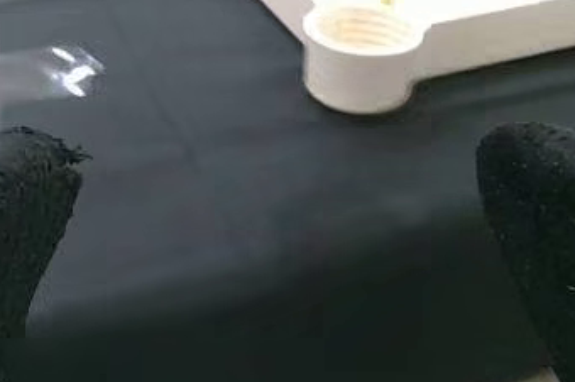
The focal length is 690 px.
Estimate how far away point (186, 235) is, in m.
0.273
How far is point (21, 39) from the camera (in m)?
0.416
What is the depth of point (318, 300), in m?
0.269
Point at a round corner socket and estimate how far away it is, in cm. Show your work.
Location: (362, 48)
Edge pixels: (305, 59), (416, 59)
Size in pixels = 416 - 305 = 111 px
Real size ≈ 5.3 cm
Depth = focal length * real size / size in pixels = 690 * 5.3 / 111 = 32.9 cm
